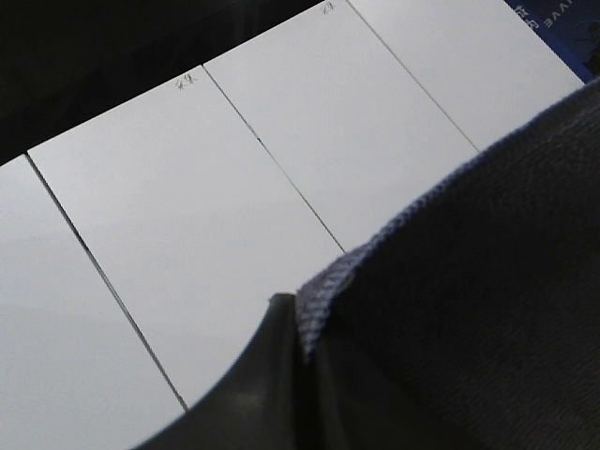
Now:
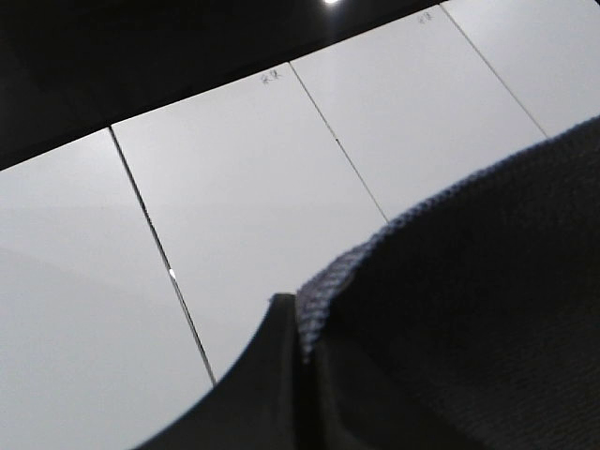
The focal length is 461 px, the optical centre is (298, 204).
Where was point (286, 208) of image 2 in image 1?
[218, 213]
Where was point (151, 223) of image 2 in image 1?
[85, 245]
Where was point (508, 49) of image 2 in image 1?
[406, 34]
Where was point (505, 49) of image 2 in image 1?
[404, 34]
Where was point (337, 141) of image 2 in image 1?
[260, 140]
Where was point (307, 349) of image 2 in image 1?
on the gripper
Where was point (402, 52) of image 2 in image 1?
[310, 46]
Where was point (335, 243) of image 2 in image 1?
[268, 240]
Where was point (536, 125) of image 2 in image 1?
[436, 105]
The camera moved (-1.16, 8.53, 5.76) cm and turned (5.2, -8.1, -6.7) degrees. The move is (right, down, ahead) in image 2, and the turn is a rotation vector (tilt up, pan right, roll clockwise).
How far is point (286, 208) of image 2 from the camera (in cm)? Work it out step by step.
In image 1: (218, 213)
Lens distortion: small
With the camera's turn undone = (218, 213) rotated by (-5.2, 8.1, 6.7) degrees = (281, 249)
Parallax in y = 249 - 208 = 41 px
Pixels from centre = 249 - 204 = 45 px
Depth = (focal length × move down - pixels from centre × move ahead) / parallax = (461 × 8.53 - 45 × 5.76) / 41 = (3932.33 - 259.2) / 41 = 3673.13 / 41 = 89.6 cm
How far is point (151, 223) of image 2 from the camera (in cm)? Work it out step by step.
In image 1: (85, 245)
Lens distortion: small
With the camera's turn undone = (85, 245) rotated by (-5.2, 8.1, 6.7) degrees = (153, 264)
Parallax in y = 264 - 223 = 41 px
Pixels from centre = 264 - 204 = 60 px
Depth = (focal length × move down - pixels from centre × move ahead) / parallax = (461 × 8.53 - 60 × 5.76) / 41 = (3932.33 - 345.6) / 41 = 3586.73 / 41 = 87.5 cm
